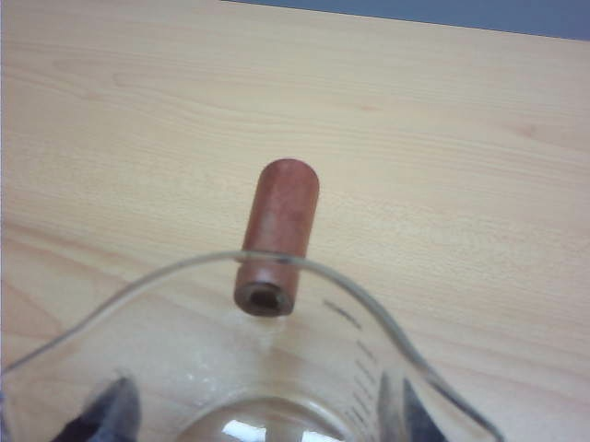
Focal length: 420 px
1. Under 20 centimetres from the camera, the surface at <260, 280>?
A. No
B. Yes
B. Yes
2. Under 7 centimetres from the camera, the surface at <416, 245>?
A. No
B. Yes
A. No
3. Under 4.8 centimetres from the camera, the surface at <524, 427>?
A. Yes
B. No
B. No
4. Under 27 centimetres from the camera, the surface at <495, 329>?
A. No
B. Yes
B. Yes
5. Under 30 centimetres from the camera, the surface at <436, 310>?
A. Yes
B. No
A. Yes
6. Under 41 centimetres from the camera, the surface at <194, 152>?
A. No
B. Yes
B. Yes
